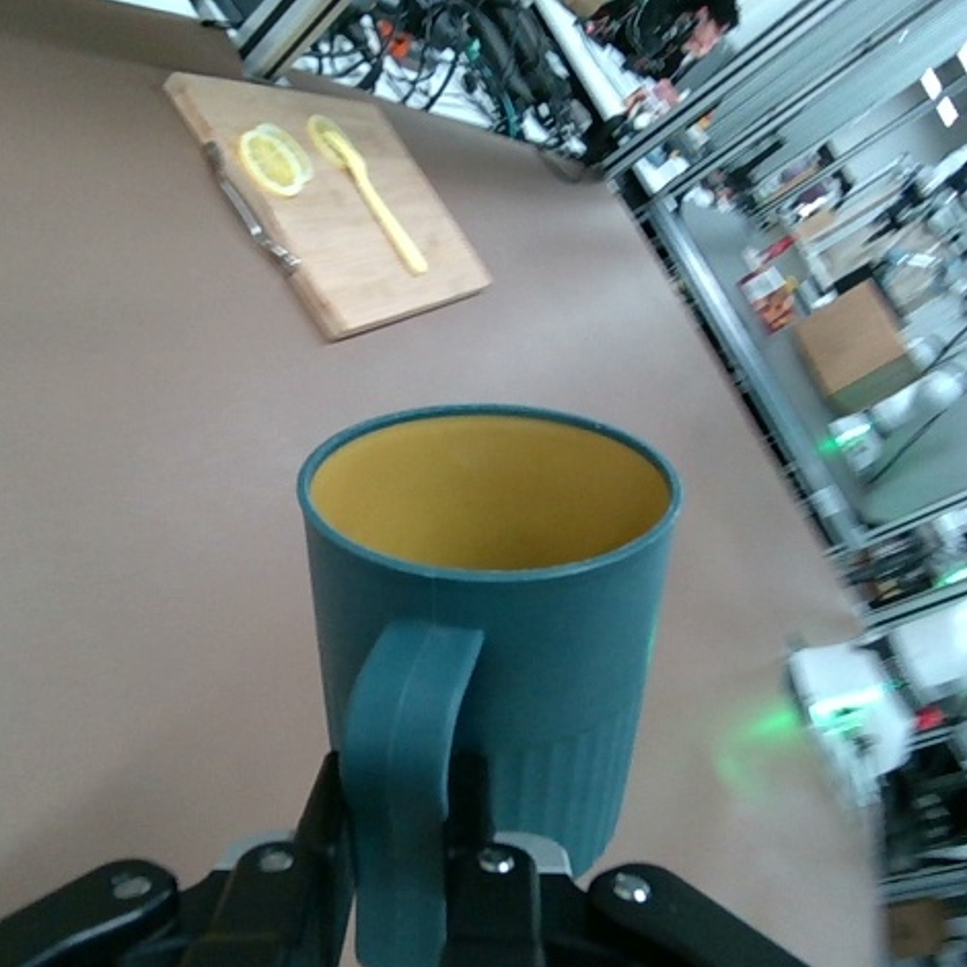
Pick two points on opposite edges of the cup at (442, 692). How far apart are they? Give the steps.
Physical size ≈ 6.7 cm
Opposite edges: (325, 707), (646, 666)
Apparent size = √((646 - 325)² + (707 - 666)²) = 324 px
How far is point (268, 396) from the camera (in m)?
0.544
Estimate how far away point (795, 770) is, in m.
1.002
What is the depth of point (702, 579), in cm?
106.2
